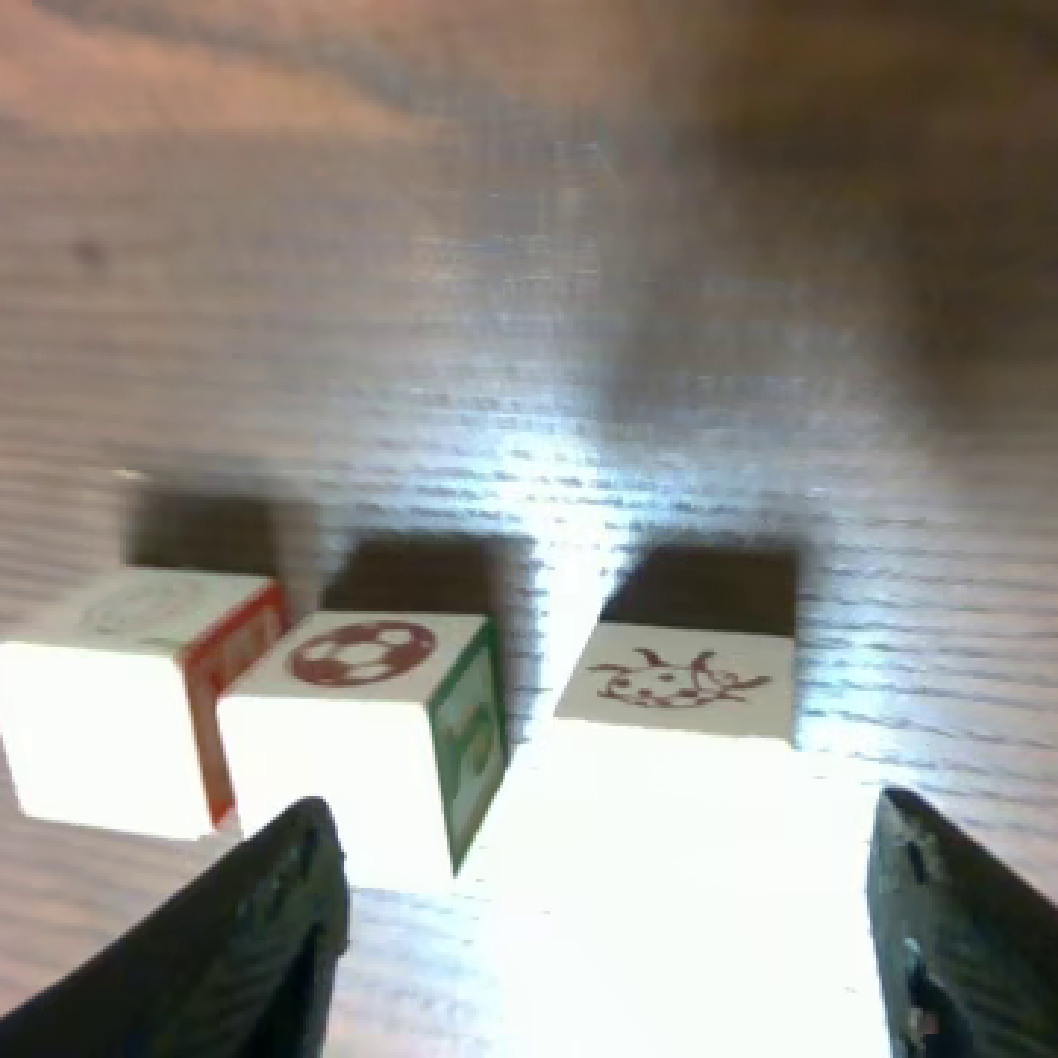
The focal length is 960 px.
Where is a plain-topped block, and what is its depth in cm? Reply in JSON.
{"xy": [113, 721], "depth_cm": 13.9}
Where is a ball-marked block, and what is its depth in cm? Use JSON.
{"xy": [362, 733], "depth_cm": 13.1}
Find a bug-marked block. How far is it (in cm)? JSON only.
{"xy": [668, 683], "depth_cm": 13.3}
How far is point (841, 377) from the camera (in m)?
0.131
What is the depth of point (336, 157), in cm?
13.6
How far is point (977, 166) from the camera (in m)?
0.120
